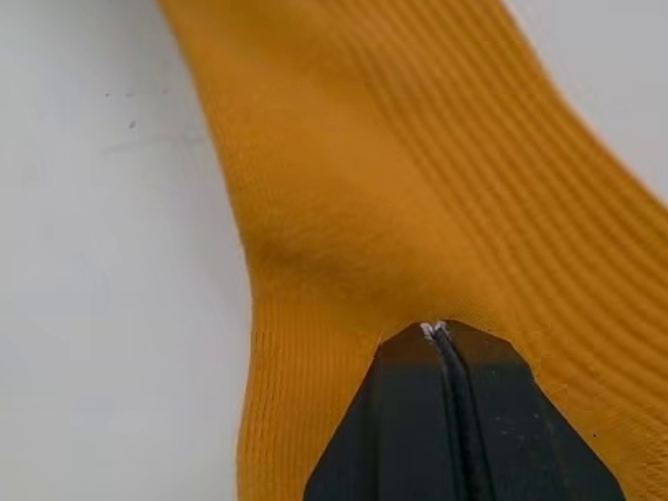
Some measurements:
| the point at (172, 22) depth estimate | 15 cm |
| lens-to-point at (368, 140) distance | 12 cm |
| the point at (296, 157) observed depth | 12 cm |
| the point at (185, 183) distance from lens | 12 cm |
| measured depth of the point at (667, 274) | 10 cm |
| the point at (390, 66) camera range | 13 cm |
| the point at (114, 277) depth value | 11 cm |
